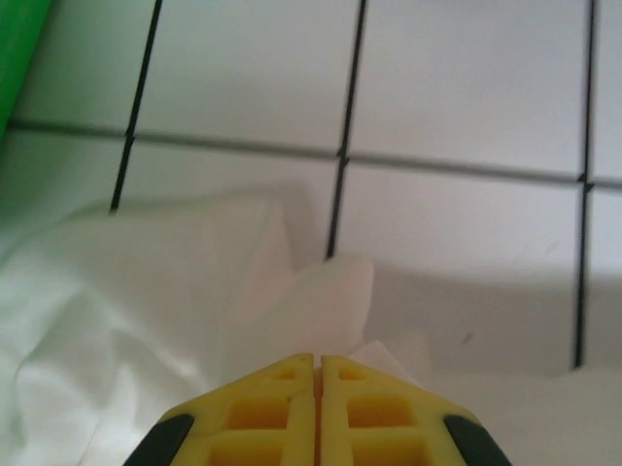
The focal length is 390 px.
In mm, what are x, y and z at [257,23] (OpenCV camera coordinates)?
(-25, -100, 180)

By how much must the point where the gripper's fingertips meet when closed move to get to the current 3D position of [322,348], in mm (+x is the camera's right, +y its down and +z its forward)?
(4, 10, 57)

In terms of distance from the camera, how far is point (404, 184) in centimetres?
16.2

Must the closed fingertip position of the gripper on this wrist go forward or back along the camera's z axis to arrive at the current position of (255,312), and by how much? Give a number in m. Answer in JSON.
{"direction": "forward", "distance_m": 0.064}

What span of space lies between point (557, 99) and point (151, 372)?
202 millimetres

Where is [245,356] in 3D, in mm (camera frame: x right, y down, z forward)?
(-25, 48, 152)

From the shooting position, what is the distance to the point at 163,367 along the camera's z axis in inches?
6.09

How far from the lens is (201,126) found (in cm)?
17.4

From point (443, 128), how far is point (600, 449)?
13.6 centimetres

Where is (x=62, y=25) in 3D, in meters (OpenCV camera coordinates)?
(-0.123, -0.105, 0.190)

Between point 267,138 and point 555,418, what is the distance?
16.0 cm

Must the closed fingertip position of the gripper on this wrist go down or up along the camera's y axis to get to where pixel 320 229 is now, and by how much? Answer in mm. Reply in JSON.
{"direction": "up", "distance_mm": 37}

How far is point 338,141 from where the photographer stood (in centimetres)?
16.7

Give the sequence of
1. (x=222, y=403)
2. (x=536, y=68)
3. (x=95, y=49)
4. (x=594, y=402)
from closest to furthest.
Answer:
(x=222, y=403), (x=594, y=402), (x=536, y=68), (x=95, y=49)

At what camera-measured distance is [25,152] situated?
7.12 inches

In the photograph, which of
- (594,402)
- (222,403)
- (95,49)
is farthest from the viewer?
(95,49)

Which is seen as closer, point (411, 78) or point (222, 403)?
point (222, 403)

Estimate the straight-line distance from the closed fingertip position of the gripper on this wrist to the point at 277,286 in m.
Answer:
0.068

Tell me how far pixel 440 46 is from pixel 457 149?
0.048 m

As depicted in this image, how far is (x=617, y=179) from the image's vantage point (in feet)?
0.503

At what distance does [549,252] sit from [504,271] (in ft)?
0.063

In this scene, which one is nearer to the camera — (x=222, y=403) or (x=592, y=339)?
(x=222, y=403)

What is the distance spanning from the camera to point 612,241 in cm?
15.0

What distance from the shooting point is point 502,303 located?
15.1 cm

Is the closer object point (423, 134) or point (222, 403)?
point (222, 403)

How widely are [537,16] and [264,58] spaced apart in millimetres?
122

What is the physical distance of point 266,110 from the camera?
0.173 meters
